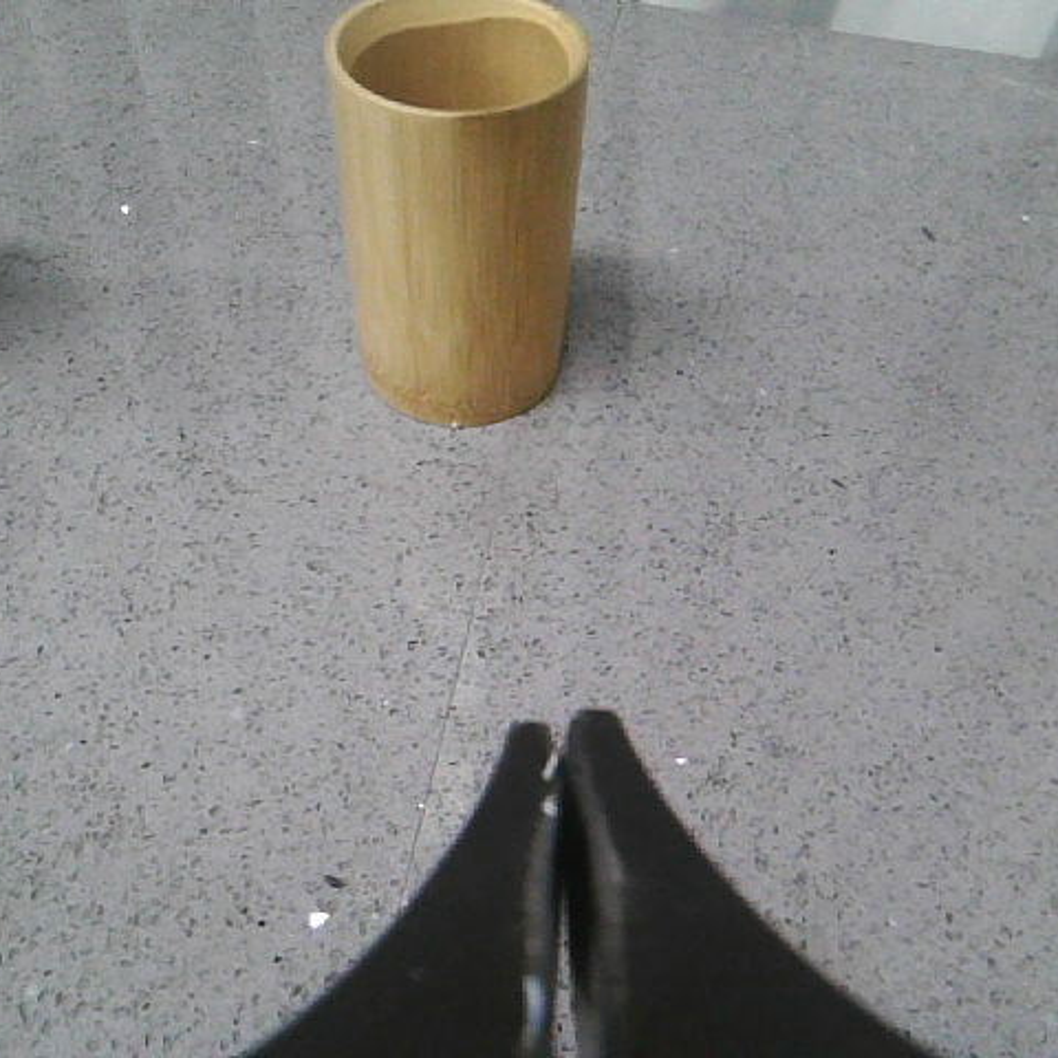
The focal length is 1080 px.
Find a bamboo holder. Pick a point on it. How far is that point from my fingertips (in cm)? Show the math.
Where the fingertips would meet: at (585, 801), depth ~ 11.7 cm
Bamboo holder: at (459, 93), depth ~ 37.6 cm
Forward = object depth - fingertip depth = 37.6 - 11.7 = 25.9 cm
Right of the fingertips ~ -3.7 cm
Down from the fingertips ~ -17.3 cm
Straight-line distance = sqrt(forward**2 + right**2 + down**2) = sqrt(25.9**2 + (-3.7)**2 + (-17.3)**2) = 31.4 cm
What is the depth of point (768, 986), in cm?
6.7
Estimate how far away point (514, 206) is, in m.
0.34
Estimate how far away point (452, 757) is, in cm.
32.3
